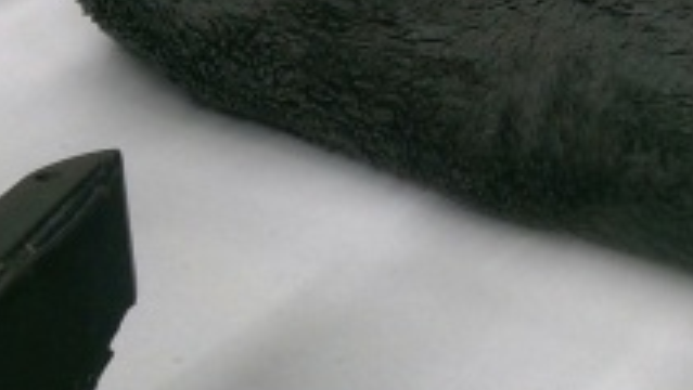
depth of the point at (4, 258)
6.8 centimeters
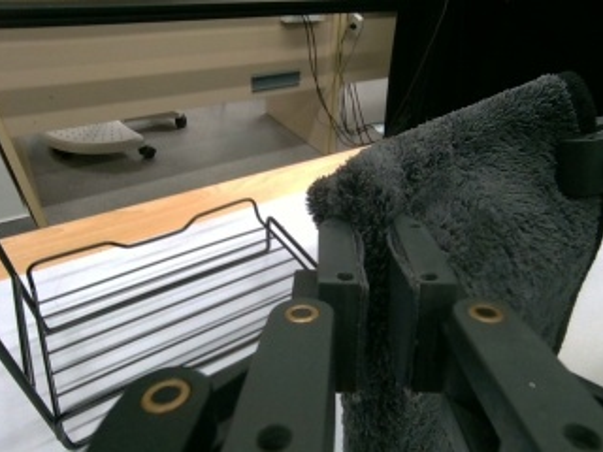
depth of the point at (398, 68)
153.9 centimeters
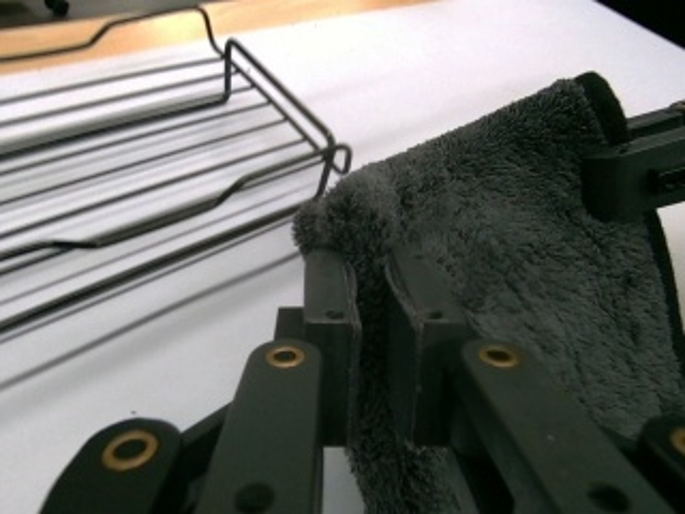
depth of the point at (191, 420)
17.5 centimeters
